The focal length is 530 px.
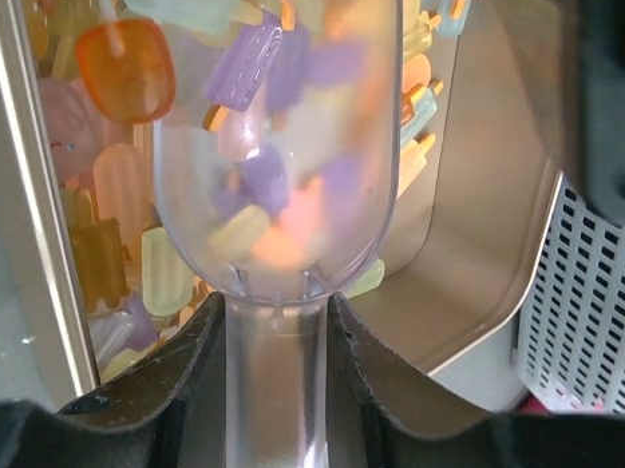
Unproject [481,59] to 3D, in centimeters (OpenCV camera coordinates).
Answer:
(6.9, -7.2, 21.6)

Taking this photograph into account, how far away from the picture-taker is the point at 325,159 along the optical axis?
0.142 metres

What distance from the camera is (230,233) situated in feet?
0.439

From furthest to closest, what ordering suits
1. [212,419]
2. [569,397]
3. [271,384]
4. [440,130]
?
[569,397]
[440,130]
[271,384]
[212,419]

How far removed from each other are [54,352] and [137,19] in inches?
4.02

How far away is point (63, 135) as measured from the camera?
11.4 cm

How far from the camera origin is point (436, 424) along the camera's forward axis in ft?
0.216

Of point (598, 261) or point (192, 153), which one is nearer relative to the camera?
point (192, 153)

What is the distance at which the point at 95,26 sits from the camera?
0.370 feet

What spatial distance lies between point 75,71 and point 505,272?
189mm

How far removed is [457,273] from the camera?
0.247 metres

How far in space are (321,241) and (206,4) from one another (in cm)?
6.5

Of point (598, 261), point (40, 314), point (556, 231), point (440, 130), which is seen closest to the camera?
point (40, 314)

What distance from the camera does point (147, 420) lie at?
6.1 cm

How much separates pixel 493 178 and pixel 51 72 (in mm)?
180

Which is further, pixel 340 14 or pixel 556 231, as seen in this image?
pixel 556 231

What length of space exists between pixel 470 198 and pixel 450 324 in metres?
0.059

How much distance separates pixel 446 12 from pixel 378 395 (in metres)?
0.169

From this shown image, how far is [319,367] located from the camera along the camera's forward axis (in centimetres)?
13.1

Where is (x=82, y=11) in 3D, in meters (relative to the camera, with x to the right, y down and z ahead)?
(-0.049, -0.048, 0.110)

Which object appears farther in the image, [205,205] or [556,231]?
[556,231]

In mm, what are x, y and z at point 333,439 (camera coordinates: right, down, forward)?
(4, 43, 109)

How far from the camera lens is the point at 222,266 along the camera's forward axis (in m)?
0.132
